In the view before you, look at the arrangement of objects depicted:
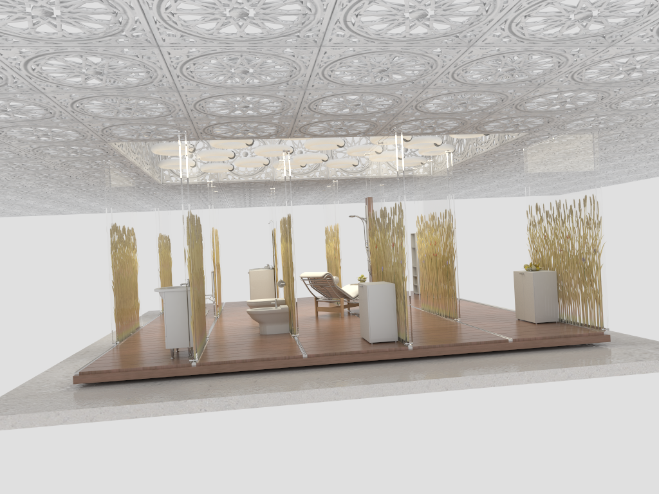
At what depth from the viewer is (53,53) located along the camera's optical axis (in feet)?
14.2

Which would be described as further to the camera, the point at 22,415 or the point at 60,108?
the point at 60,108

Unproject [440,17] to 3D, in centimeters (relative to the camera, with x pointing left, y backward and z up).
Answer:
(-78, -403, 162)

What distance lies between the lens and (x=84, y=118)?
251 inches

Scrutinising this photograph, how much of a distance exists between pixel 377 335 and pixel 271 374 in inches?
57.3

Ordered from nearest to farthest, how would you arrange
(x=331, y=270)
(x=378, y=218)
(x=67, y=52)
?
(x=67, y=52), (x=378, y=218), (x=331, y=270)

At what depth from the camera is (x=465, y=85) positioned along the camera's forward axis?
5828 millimetres

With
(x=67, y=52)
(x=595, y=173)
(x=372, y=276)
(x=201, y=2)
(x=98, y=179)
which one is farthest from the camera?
(x=98, y=179)

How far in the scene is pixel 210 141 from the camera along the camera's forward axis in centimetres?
930

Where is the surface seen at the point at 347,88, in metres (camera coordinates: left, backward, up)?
(-0.18, -5.70, 1.58)

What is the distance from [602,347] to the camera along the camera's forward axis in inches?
273

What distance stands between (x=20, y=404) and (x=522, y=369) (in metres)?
5.06

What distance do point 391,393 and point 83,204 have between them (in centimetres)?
1315

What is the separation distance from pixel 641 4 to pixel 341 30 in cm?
210

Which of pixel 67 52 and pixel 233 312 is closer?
pixel 67 52

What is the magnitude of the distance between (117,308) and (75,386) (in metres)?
1.92

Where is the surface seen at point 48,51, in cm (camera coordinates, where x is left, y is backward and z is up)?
(212, -430, 148)

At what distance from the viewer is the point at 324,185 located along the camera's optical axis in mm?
14308

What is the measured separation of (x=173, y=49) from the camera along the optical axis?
14.4ft

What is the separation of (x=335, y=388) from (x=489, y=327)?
320 centimetres

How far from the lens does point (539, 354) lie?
6703 mm

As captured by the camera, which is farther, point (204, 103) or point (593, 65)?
point (204, 103)

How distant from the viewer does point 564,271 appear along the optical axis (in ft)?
25.8
